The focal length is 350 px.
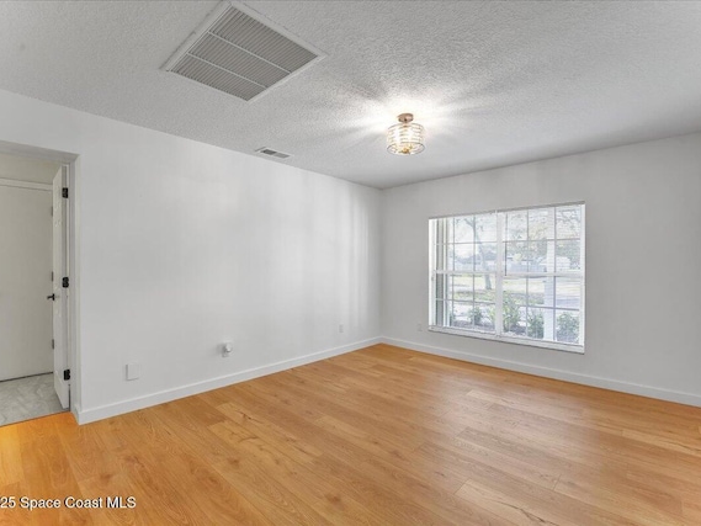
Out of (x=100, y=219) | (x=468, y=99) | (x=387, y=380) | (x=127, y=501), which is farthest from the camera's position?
(x=387, y=380)

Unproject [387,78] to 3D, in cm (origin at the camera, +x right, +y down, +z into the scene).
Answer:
(24, -117, 223)

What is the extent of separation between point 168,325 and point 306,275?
169 centimetres

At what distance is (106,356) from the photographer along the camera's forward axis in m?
2.96

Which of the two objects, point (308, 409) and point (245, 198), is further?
point (245, 198)

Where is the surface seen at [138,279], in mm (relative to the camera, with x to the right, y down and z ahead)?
(-1826, 137, 3128)

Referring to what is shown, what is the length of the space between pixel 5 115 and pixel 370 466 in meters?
3.38

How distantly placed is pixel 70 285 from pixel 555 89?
158 inches

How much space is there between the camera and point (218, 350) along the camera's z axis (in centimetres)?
366

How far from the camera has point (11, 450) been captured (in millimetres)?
2425

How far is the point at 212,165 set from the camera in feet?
11.9

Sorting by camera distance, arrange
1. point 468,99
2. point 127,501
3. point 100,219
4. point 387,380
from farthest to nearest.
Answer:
point 387,380
point 100,219
point 468,99
point 127,501

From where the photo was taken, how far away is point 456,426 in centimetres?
270

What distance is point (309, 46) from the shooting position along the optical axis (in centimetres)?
191

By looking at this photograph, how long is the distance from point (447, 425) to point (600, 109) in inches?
105

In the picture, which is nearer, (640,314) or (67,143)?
(67,143)

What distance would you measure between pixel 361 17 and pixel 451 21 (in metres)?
0.44

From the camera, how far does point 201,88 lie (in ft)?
7.95

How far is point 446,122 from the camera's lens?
290 cm

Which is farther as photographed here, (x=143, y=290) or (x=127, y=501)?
(x=143, y=290)

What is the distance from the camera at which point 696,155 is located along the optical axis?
3018mm

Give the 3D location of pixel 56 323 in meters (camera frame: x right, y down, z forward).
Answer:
(-2.78, 0.57, 3.46)

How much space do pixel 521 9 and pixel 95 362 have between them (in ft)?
12.1
